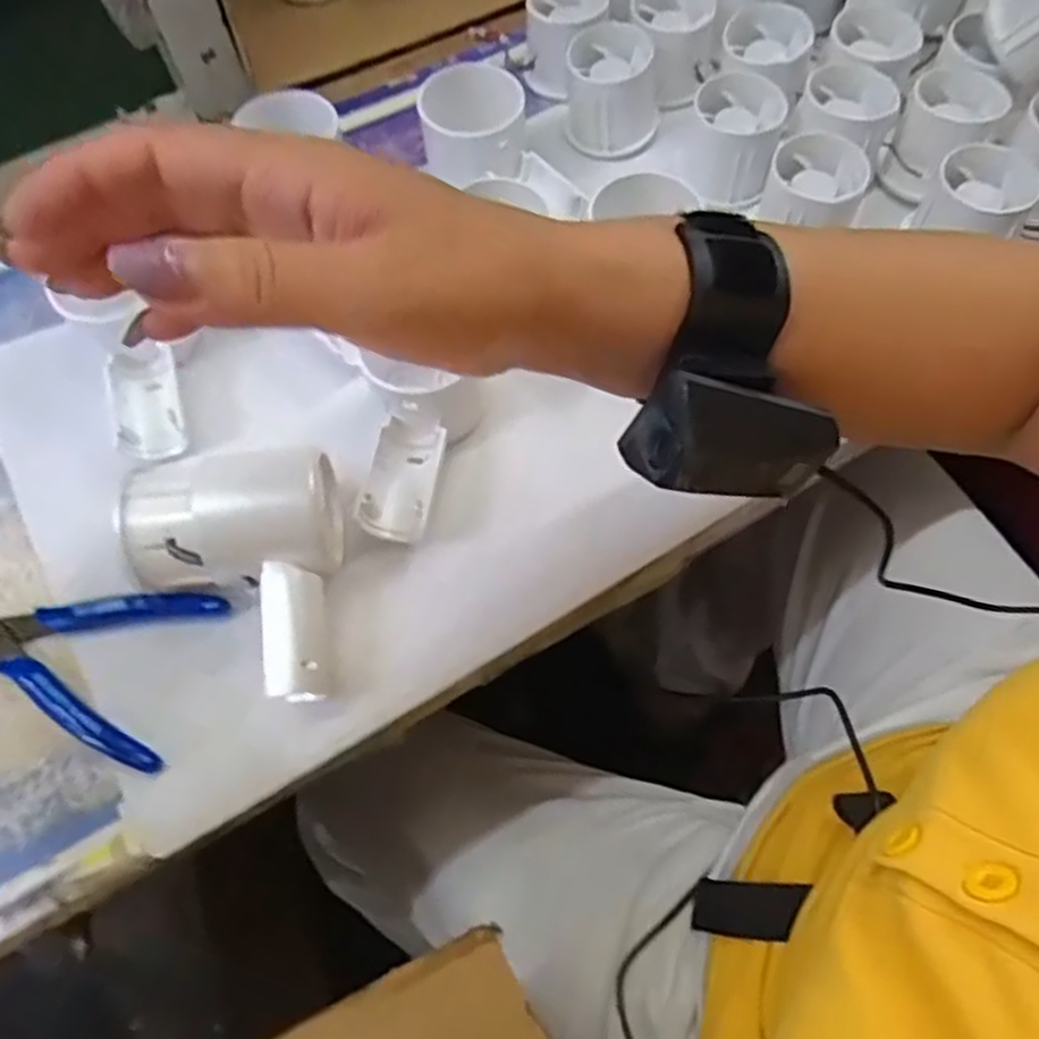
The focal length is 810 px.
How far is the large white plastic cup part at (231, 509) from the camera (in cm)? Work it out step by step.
Endpoints: (119, 527), (340, 509)
Actual size ~ 10.1 cm
Size in pixels = sqrt((340 - 119)**2 + (527 - 509)**2) = 222 px
Depth = focal length * actual size / size in pixels = 810 * 10.1 / 222 = 36.9 cm
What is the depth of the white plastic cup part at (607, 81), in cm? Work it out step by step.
Endpoints: (610, 20), (610, 159)
Actual size ~ 8.4 cm
Size in pixels = 159 - 20 = 139 px
Depth = focal length * actual size / size in pixels = 810 * 8.4 / 139 = 48.9 cm
